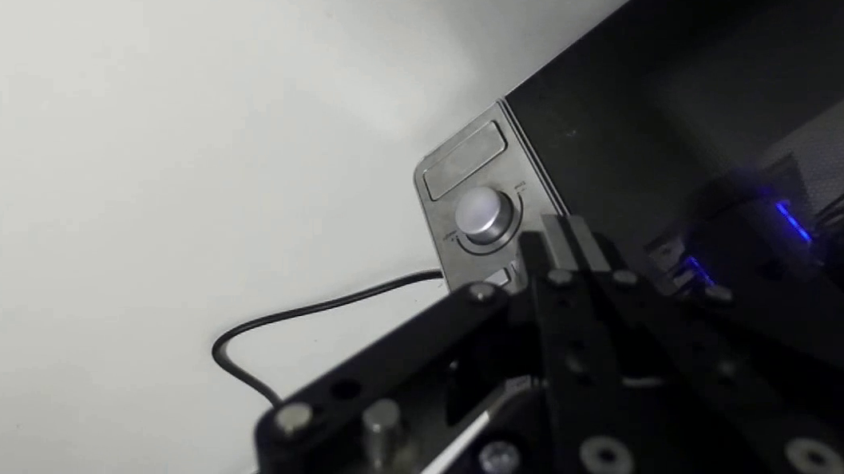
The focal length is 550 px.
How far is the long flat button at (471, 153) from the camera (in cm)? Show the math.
Actual size ≈ 5.8 cm
Opposite edges: (427, 187), (501, 132)
Size in the image = √((501 − 427)² + (187 − 132)²) = 92 px
Distance from the camera = focal length × actual size ÷ size in the image = 550 × 5.8 ÷ 92 = 34.7 cm
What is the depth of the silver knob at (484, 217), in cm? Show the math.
Actual size ≈ 3.2 cm
Opposite edges: (471, 243), (498, 191)
Size in the image = √((498 − 471)² + (243 − 191)²) = 59 px
Distance from the camera = focal length × actual size ÷ size in the image = 550 × 3.2 ÷ 59 = 29.8 cm
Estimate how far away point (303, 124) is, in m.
0.336
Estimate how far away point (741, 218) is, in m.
0.234
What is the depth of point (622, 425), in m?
0.077
